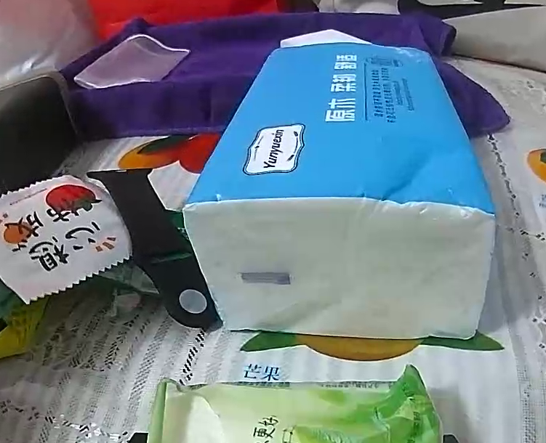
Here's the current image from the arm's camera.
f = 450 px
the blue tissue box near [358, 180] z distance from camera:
11.9 centimeters
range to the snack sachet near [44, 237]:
14.7 centimeters
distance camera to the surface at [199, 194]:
12.7 centimeters
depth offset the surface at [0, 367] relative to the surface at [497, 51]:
-22.9 centimeters
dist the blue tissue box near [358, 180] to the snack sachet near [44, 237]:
10.9 centimeters
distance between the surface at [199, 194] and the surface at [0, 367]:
11.4 centimeters
